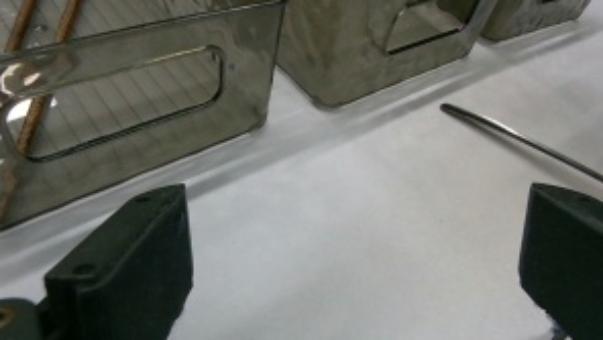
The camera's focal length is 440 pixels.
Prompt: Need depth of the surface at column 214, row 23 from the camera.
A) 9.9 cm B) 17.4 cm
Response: B

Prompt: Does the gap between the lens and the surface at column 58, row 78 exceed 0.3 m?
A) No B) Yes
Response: A

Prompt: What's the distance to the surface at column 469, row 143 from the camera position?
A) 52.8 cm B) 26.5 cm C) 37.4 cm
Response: B

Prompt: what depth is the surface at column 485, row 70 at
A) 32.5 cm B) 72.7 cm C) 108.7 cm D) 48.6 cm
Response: A

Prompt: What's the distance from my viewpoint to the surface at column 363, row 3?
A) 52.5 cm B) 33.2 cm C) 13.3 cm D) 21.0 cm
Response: D

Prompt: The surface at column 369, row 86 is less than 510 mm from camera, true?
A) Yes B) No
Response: A

